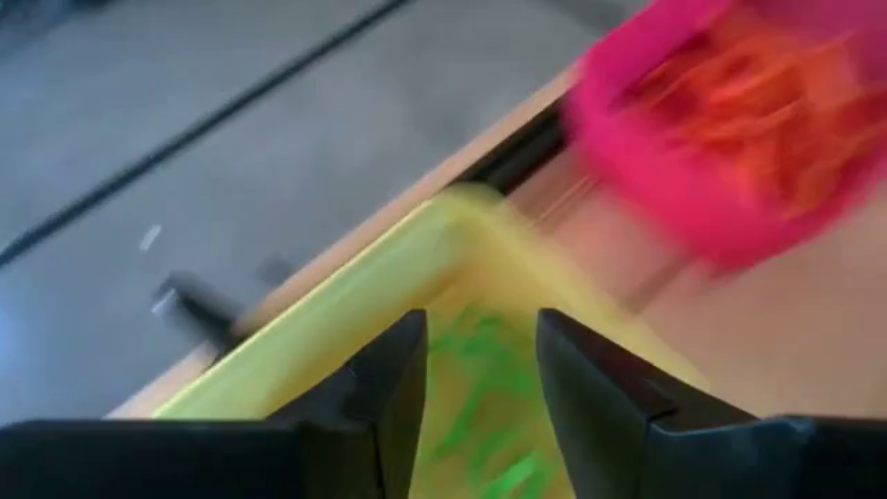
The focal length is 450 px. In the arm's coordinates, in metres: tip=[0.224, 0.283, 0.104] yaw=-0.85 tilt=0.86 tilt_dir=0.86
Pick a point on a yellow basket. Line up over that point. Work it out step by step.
Yellow basket: pixel (460, 258)
Spot straight below the gripper: (507, 408)
Gap right in the image ≈ -0.018 m
Gap up in the image ≈ 0.068 m
Image right, in the arm's axes = (cos(yaw), sin(yaw)) = (cos(-0.85), sin(-0.85)) = (0.660, -0.751)
Image up, in the arm's axes = (-sin(yaw), cos(yaw)) = (0.751, 0.660)
Move = gap right · image right + gap up · image up = -0.018 · (0.660, -0.751) + 0.068 · (0.751, 0.660) = (0.039, 0.058) m
New position = tip + move = (0.224, 0.283) + (0.039, 0.058) = (0.263, 0.341) m
Distance to move = √(0.039² + 0.058²) = 0.070 m
Lined up before the move (within 0.02 m)? 0.070 ≥ 0.02, so no
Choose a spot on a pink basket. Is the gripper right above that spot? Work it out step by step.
Pink basket: pixel (735, 229)
Spot straight below the gripper: (507, 408)
Gap right in the image ≈ 0.101 m
Gap up in the image ≈ 0.063 m
Image right, in the arm's axes = (cos(yaw), sin(yaw)) = (cos(-0.85), sin(-0.85)) = (0.660, -0.751)
Image up, in the arm's axes = (-sin(yaw), cos(yaw)) = (0.751, 0.660)
Move = gap right · image right + gap up · image up = 0.101 · (0.660, -0.751) + 0.063 · (0.751, 0.660) = (0.114, -0.034) m
New position = tip + move = (0.224, 0.283) + (0.114, -0.034) = (0.338, 0.249) m
Distance to move = √(0.114² + (-0.034)²) = 0.119 m
Lined up (within 0.02 m)? 0.119 ≥ 0.02, so no
